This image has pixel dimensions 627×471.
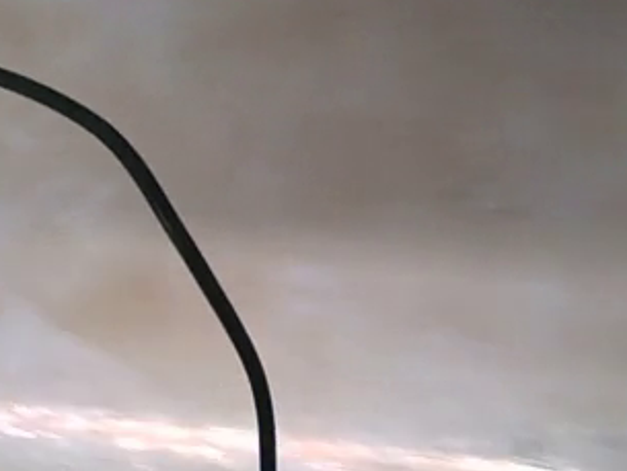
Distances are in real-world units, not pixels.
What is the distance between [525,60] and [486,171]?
0.022 metres

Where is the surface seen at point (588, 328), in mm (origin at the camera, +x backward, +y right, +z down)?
(-165, 55, 18)

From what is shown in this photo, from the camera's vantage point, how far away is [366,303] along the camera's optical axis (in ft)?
0.548

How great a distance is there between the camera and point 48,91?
163mm

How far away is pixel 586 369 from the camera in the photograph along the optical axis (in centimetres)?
16.7

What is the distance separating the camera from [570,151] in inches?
6.28

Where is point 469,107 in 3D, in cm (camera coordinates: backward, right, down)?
(-15.9, 3.0, -2.5)

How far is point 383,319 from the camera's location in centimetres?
16.7

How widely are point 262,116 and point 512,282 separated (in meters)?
0.060

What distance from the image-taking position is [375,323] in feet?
0.549

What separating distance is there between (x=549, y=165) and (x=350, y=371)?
0.058 m

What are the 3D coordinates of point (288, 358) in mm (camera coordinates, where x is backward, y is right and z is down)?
(-170, -5, 26)

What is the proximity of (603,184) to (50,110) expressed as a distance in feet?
0.366

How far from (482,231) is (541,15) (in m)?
0.043

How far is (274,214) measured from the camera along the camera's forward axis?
0.165m

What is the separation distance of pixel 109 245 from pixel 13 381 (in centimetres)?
3.8

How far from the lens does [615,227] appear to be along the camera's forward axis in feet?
0.530

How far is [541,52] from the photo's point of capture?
15.7cm
